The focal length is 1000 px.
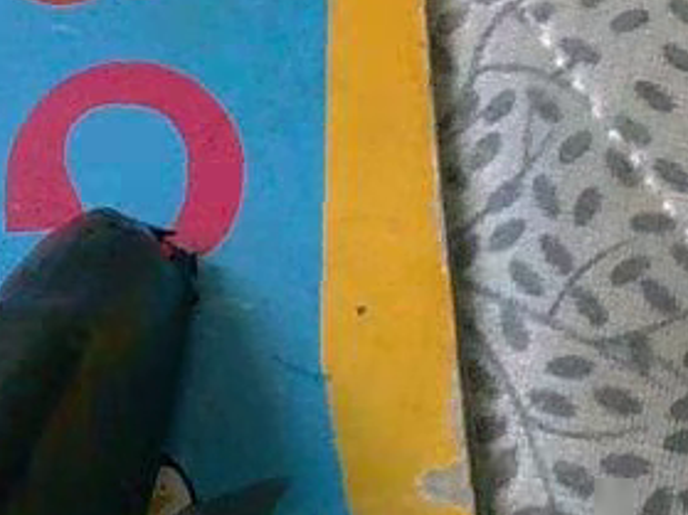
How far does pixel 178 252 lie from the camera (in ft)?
0.34

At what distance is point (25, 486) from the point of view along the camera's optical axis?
6.5 cm

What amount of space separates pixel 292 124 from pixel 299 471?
36 millimetres

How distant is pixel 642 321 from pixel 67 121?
6.5cm

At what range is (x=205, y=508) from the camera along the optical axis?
99mm

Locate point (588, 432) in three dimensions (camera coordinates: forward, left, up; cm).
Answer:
(9.9, -2.5, -1.8)

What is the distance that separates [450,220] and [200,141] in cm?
2.8

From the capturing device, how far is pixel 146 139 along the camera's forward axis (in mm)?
109

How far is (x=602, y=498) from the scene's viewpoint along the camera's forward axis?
9.8cm

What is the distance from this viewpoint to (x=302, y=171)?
10.7cm

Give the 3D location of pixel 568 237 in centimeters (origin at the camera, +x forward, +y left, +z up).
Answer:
(10.4, -2.4, 0.2)

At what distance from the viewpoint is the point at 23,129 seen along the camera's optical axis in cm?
11.1

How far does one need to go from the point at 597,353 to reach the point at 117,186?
5.3cm

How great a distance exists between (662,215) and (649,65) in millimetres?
18

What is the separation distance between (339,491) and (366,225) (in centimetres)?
2.7

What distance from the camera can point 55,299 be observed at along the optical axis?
78 millimetres

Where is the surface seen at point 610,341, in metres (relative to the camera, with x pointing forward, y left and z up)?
(0.102, -0.028, -0.009)

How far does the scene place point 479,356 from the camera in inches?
4.04
